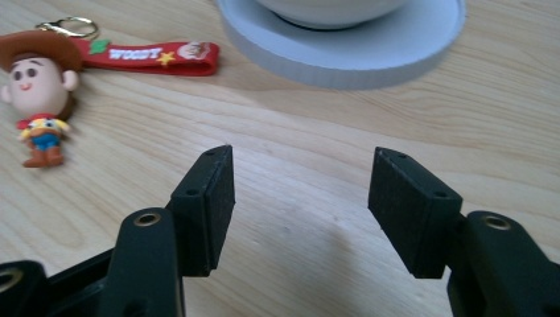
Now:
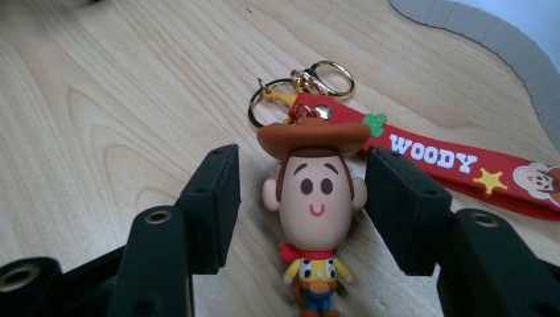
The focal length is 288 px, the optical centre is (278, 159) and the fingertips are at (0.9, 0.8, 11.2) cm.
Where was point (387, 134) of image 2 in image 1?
[108, 49]
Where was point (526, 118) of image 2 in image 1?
[214, 26]
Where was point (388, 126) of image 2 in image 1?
[111, 45]
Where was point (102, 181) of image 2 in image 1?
out of view
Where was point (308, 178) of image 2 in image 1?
[19, 70]
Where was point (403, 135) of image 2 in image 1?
[119, 48]
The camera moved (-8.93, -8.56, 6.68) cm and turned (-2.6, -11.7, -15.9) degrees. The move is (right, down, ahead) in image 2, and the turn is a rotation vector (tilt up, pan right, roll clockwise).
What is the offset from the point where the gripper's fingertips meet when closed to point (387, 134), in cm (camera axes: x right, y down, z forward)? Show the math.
Same point in image 1: (108, 49)
Lens distortion: small
Corrected for the turn = (108, 49) rotated by (2.6, 11.7, 15.9) degrees = (211, 11)
Parallax in x = 211 - 387 = -176 px
Pixels from centre = 211 - 278 = -67 px
Depth = (focal length * move right - pixels from centre * move ahead) / parallax = (288 * (-8.93) - (-67) * 6.68) / (-176) = (-2571.84 - (-447.56)) / (-176) = -2124.28 / (-176) = 12.1 cm
Right of the camera = (x - centre x) * depth / focal length = (387 - 278) * 12.1 / 288 = 4.6 cm
Down from the camera = (y - centre y) * depth / focal length = (134 - 159) * 12.1 / 288 = -1.1 cm
Offset = (right, down, depth) - fingertips = (4.6, -1.1, 12.1) - (0.9, 0.8, 11.2) = (3.7, -1.9, 0.9) cm
Between the fingers? maybe
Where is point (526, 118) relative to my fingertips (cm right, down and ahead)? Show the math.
Same point in image 1: (214, 26)
Lens distortion: small
Corrected for the turn = (214, 26) rotated by (2.6, 11.7, 15.9) degrees = (313, 7)
Parallax in x = 313 - 526 = -213 px
Pixels from centre = 313 - 278 = 35 px
Depth = (focal length * move right - pixels from centre * move ahead) / parallax = (288 * (-8.93) - 35 * 6.68) / (-213) = (-2571.84 - 233.8) / (-213) = -2805.64 / (-213) = 13.2 cm
Right of the camera = (x - centre x) * depth / focal length = (526 - 278) * 13.2 / 288 = 11.4 cm
Down from the camera = (y - centre y) * depth / focal length = (118 - 159) * 13.2 / 288 = -1.9 cm
Offset = (right, down, depth) - fingertips = (11.4, -1.9, 13.2) - (0.9, 0.8, 11.2) = (10.5, -2.7, 2.0) cm
Between the fingers? no
